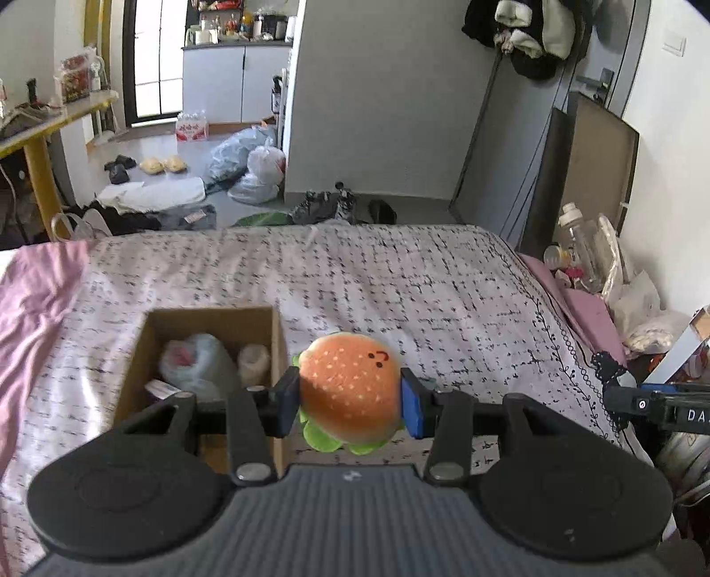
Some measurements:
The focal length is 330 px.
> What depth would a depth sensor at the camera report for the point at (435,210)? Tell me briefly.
Estimated at 1736 mm.
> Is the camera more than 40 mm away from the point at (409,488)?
Yes
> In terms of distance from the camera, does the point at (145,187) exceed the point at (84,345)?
Yes
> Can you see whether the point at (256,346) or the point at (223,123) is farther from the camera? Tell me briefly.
The point at (223,123), I'd say.
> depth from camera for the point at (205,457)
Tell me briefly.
I'd estimate 295 mm.
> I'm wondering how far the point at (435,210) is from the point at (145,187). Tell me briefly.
Close to 1659 mm.
